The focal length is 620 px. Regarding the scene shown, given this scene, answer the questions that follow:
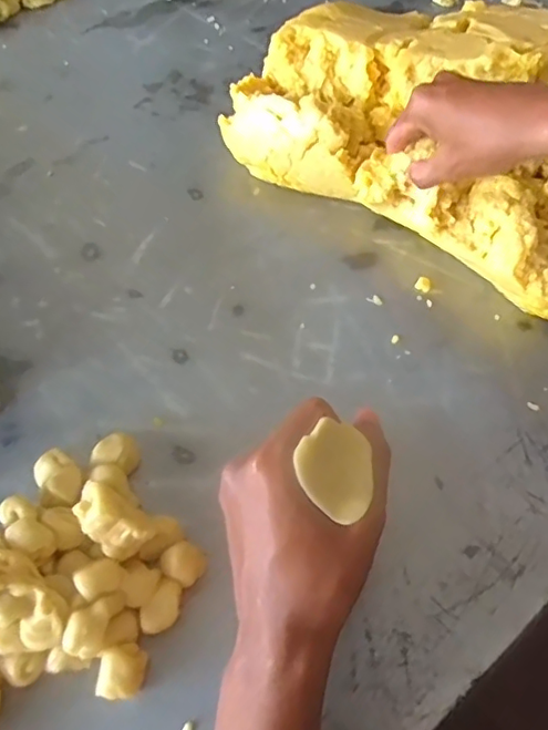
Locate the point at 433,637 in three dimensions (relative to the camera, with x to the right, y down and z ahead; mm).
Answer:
(82, 140, 328)

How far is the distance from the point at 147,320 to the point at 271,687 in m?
0.252

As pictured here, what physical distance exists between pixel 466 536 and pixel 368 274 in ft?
0.652

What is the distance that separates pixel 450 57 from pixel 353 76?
0.077 m

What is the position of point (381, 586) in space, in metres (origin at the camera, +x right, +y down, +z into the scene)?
(0.058, 0.119, 0.343)

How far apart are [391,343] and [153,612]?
22.2 centimetres

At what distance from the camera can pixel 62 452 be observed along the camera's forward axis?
0.377m

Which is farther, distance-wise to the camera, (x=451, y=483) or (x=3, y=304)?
(x=3, y=304)

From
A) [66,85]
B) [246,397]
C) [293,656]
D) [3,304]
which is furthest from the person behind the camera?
[66,85]

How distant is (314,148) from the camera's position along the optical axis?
0.461 metres

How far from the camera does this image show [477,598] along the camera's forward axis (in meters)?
0.337

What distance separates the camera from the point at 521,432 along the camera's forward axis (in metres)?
0.385

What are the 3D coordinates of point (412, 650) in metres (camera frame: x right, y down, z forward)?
(0.071, 0.145, 0.326)

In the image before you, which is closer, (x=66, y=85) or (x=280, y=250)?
(x=280, y=250)

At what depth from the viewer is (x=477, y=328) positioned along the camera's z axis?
43.2 centimetres

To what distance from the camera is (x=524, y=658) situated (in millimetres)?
463

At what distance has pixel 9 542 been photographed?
0.330m

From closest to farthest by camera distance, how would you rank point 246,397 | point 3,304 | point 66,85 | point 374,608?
point 374,608, point 246,397, point 3,304, point 66,85

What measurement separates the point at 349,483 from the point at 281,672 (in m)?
0.083

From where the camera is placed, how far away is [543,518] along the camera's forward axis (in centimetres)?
35.9

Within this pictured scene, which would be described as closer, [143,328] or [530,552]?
[530,552]

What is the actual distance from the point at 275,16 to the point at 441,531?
0.560 meters

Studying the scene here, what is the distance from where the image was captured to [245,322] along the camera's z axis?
0.440 m
